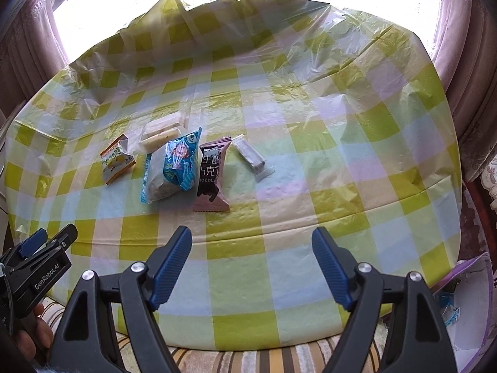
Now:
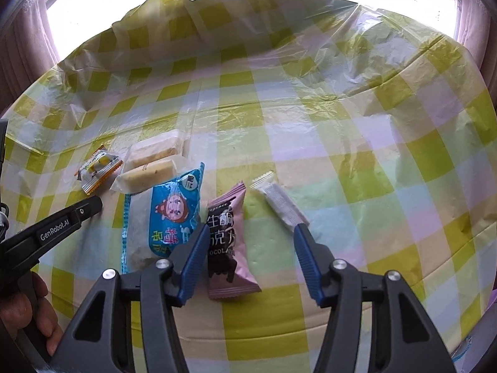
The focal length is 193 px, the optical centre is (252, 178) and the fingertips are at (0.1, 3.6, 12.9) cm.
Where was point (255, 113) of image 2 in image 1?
[236, 99]
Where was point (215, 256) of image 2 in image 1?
[205, 183]
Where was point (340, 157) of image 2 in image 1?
[295, 124]
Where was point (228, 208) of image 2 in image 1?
[218, 152]
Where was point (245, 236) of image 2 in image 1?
[223, 173]
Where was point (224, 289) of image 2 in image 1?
[206, 206]
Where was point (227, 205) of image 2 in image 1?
[217, 149]
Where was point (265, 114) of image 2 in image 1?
[243, 99]
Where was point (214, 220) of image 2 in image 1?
[208, 159]
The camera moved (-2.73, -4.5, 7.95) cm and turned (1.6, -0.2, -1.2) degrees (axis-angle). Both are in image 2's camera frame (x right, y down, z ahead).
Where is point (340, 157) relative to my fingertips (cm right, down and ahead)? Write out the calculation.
In image 1: (295, 124)
Lens distortion: too large to triangulate
Depth ≈ 18.1 cm
Right of the camera ≈ 9.0 cm
Down from the camera ≈ -2.2 cm
From the fingertips = (right, down, depth) − fingertips = (9.0, -2.2, 18.1) − (0.1, 3.6, 12.9) = (8.9, -5.8, 5.2) cm
Between the fingers? no
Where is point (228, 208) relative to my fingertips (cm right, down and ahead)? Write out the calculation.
In image 1: (218, 152)
Lens distortion: small
With the camera's turn undone = (218, 152) rotated by (-1.6, 0.2, 1.2) degrees = (219, 157)
Shift in y = 157 − 208 = -51 px
Pixels from centre = 157 − 178 = -21 px
Depth = (focal length × move down − pixels from centre × move ahead) ÷ shift = (193 × (-4.5) − (-21) × 7.95) ÷ (-51) = (-868.5 − (-166.95)) ÷ (-51) = -701.55 ÷ (-51) = 13.8 cm
Right of the camera = (x − centre x) × depth ÷ focal length = (228 − 252) × 13.8 ÷ 193 = -1.7 cm
Down from the camera = (y − centre y) × depth ÷ focal length = (208 − 178) × 13.8 ÷ 193 = 2.1 cm
From the fingertips = (right, down, depth) − fingertips = (-1.7, 2.1, 13.8) − (0.1, 3.6, 12.9) = (-1.8, -1.5, 0.9) cm
Between the fingers? maybe
